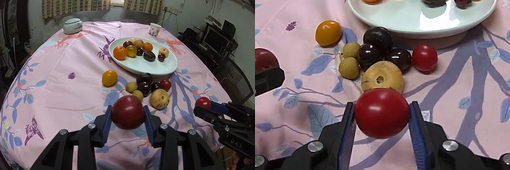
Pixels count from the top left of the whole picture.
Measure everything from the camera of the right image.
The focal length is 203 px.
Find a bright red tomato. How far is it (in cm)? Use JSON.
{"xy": [381, 113], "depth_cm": 10.5}
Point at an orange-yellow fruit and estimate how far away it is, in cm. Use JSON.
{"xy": [328, 33], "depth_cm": 29.2}
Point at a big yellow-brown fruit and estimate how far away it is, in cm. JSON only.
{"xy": [382, 77], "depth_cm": 21.2}
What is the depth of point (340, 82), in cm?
25.0
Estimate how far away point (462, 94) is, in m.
0.21
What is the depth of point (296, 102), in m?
0.24
